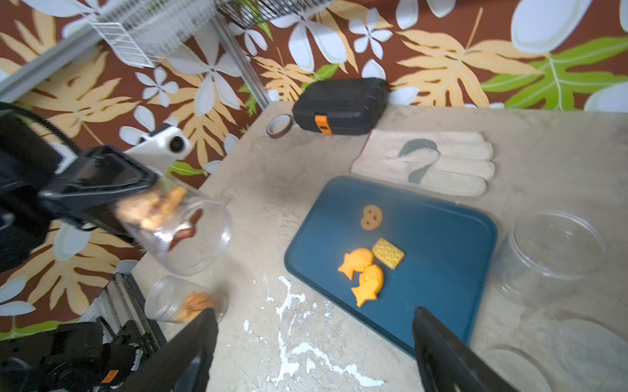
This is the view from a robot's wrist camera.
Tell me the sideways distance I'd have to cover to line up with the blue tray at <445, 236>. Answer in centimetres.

right 20.7 centimeters

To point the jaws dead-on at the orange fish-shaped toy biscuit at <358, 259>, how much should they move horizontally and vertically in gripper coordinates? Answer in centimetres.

right 7.4 centimeters, down 16.6 centimeters

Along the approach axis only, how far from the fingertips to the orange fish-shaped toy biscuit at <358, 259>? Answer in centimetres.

22.3 centimeters

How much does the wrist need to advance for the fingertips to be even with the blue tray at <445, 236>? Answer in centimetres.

22.3 centimeters

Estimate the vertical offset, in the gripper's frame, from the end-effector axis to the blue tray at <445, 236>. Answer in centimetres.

down 12.0 centimeters

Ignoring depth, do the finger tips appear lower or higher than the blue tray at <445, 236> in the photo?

lower

